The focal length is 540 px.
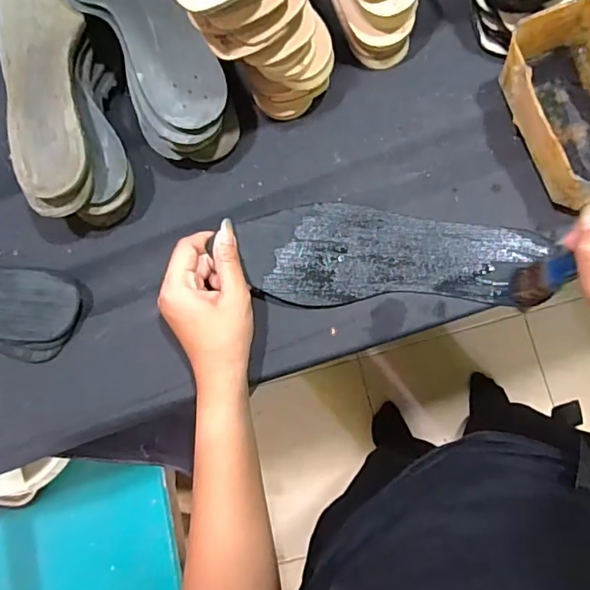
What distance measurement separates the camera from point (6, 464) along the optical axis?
0.474 metres

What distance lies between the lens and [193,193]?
0.452 meters

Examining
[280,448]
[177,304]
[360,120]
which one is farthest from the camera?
[280,448]

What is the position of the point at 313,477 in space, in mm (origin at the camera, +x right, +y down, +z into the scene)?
(53, 426, 1282)

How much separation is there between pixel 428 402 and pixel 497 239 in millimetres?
908

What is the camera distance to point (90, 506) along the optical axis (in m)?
0.737

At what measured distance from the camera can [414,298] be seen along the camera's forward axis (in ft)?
1.318

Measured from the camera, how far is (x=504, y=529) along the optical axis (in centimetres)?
27.2

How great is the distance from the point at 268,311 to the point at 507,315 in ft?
3.035

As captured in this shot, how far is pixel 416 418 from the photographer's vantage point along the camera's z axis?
4.050 ft

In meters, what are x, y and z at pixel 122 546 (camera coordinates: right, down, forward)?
(-0.211, 0.315, 0.717)

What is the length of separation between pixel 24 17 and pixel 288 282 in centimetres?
29.9

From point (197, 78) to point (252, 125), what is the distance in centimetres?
6.6

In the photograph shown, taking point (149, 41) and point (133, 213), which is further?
point (133, 213)

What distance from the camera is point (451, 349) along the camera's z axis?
1233 mm

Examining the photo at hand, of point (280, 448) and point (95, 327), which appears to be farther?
point (280, 448)

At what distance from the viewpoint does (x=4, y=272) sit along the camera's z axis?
0.471m

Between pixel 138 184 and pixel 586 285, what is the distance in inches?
14.05

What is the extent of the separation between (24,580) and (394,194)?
0.680 meters

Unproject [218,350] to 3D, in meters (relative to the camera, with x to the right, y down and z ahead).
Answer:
(-0.050, 0.037, 0.385)

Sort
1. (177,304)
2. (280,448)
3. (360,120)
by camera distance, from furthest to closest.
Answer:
(280,448), (360,120), (177,304)

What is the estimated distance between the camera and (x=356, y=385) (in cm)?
128.8
